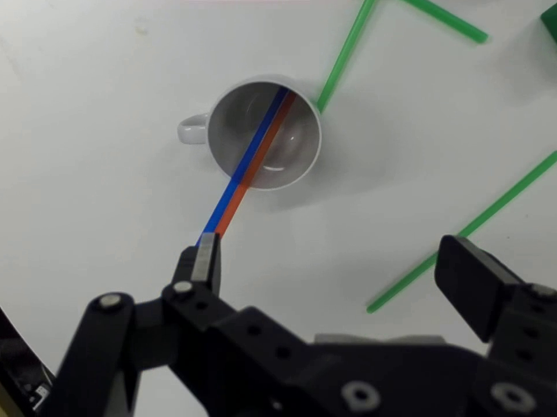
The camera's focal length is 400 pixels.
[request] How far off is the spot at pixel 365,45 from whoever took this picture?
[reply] 36.5cm from the camera.
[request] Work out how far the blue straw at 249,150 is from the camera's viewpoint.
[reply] Looks like 34.1cm.
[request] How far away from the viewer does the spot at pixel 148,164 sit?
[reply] 43.4cm from the camera.
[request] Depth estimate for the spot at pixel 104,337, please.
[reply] About 9.2cm.
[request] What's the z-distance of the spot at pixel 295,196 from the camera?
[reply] 43.2cm, roughly.
